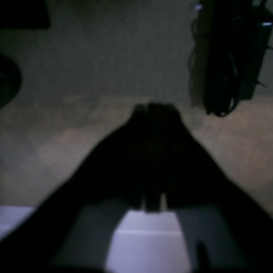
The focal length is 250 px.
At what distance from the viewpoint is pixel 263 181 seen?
1.062 m

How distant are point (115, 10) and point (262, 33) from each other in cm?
36.9

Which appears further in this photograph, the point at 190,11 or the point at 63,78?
the point at 63,78

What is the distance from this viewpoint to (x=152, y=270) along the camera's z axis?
3.571ft

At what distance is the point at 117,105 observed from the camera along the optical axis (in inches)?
33.81

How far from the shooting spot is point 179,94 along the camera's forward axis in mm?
806

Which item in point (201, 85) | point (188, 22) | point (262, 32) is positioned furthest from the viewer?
point (201, 85)

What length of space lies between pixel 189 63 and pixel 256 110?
294mm

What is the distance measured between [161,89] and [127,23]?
0.731 ft

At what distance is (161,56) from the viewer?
0.727 meters

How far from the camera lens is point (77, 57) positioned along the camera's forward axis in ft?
2.475

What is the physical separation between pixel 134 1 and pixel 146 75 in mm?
211

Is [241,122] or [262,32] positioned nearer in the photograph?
[262,32]

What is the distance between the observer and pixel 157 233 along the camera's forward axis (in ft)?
3.811

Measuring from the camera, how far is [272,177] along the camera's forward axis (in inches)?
40.95

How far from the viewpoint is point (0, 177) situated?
1182mm

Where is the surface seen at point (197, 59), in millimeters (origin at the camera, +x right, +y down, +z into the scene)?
(180, -224, 723)

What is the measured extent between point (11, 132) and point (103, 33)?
54.9 cm

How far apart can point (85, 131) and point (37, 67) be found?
277mm

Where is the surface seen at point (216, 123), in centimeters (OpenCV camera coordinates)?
(28.4, -4.4, 87.5)

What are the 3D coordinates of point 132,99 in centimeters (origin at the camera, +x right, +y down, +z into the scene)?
(-1.1, -12.4, 83.3)

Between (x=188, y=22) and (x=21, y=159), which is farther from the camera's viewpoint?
(x=21, y=159)

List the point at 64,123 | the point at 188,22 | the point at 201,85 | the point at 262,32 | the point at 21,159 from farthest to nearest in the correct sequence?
the point at 21,159
the point at 64,123
the point at 201,85
the point at 188,22
the point at 262,32
